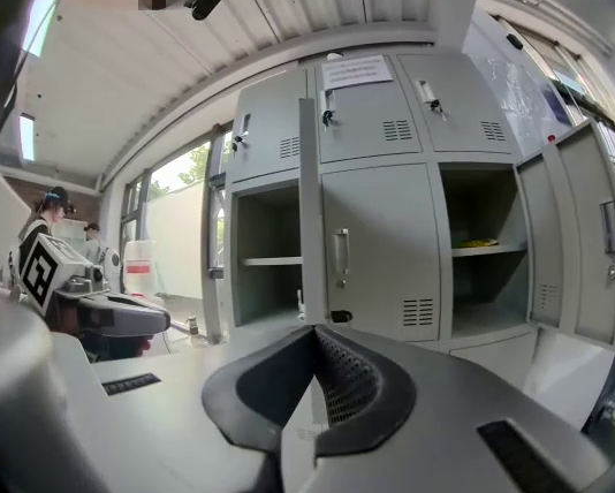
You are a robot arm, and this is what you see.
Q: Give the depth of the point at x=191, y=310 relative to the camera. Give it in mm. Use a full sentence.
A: Seen from the camera, the point at x=191, y=310 lies at a depth of 1678 millimetres.
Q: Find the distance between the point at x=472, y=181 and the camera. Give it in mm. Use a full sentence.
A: The estimated depth of the point at x=472, y=181 from the camera is 383 millimetres.
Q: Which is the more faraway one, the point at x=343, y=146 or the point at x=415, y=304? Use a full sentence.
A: Of the point at x=343, y=146 and the point at x=415, y=304, the one farther from the camera is the point at x=343, y=146.
